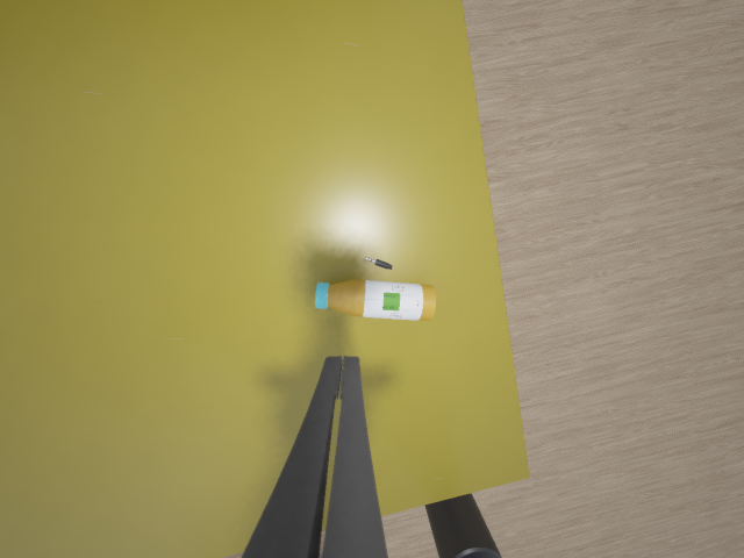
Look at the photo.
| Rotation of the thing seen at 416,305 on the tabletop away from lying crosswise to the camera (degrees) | 5 |
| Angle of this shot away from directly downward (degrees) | 9 |
